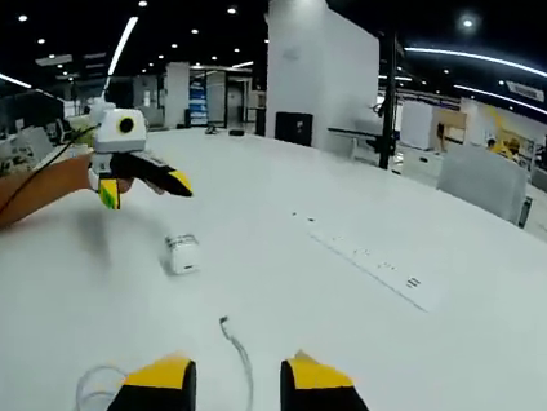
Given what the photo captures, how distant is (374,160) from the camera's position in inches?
89.75

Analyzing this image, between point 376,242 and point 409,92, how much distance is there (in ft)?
20.229

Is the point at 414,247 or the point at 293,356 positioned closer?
the point at 293,356

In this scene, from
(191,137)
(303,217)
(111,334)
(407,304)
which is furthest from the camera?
(191,137)

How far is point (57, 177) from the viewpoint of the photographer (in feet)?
1.152

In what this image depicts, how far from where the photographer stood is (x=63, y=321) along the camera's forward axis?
18.2 cm

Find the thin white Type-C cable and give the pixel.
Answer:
(239, 354)

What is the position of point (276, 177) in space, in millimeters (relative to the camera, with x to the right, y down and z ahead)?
(9, -71, 697)

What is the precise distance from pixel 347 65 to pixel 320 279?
119.28 inches

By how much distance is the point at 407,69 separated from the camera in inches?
190.92

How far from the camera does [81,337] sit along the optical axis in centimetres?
17.2

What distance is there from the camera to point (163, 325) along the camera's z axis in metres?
0.209

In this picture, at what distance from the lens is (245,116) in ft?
20.865

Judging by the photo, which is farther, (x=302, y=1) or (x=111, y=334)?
(x=302, y=1)

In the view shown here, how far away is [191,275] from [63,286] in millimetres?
152

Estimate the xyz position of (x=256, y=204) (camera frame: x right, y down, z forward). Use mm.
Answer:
(-32, -1, 504)

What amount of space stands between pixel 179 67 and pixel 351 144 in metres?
5.271

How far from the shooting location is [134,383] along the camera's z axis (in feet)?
0.233
